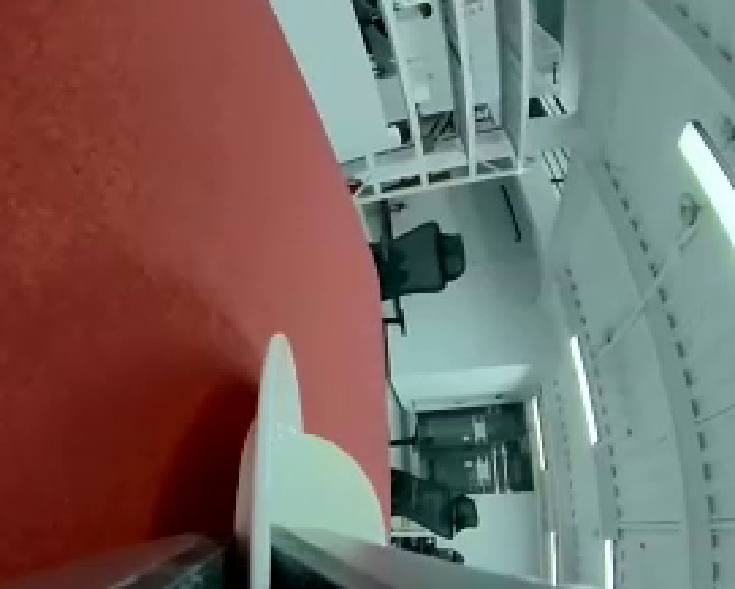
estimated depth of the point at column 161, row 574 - 64 millimeters
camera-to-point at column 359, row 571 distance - 74 millimeters
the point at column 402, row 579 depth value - 71 millimeters
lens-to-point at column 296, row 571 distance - 77 millimeters
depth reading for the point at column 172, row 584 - 62 millimeters
